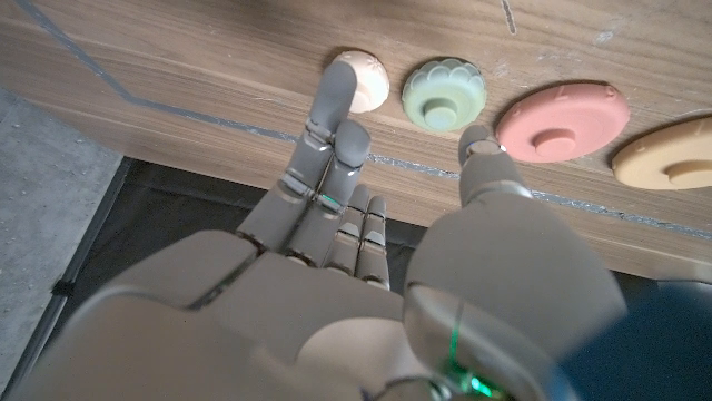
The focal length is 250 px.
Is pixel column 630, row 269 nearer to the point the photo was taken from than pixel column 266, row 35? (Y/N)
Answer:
N.
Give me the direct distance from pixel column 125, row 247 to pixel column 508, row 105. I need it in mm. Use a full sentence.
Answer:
A string stretched from pixel column 125, row 247 to pixel column 508, row 105 would measure 697 mm.
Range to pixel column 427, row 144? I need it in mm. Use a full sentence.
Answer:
Relative to the camera, pixel column 427, row 144 sits at a depth of 276 mm.
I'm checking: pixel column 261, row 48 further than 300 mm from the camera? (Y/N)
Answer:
N.
